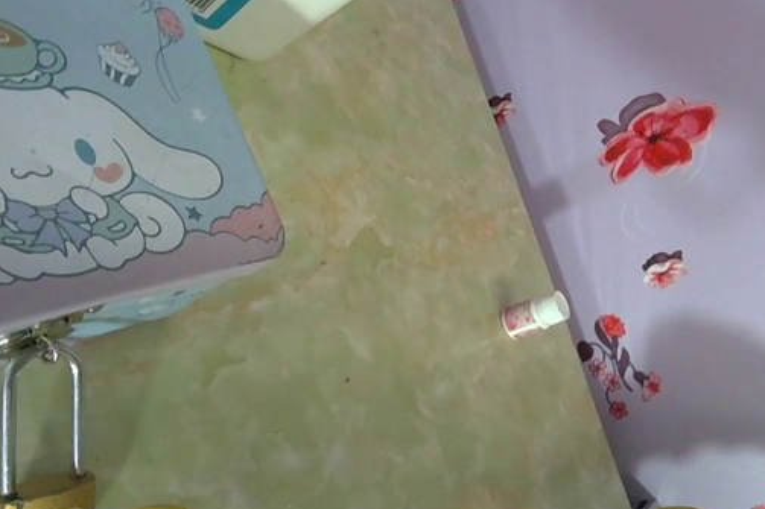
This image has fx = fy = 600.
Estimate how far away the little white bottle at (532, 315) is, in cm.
49.7
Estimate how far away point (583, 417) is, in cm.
57.9
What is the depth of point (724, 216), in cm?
59.8
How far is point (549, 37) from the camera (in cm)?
68.2
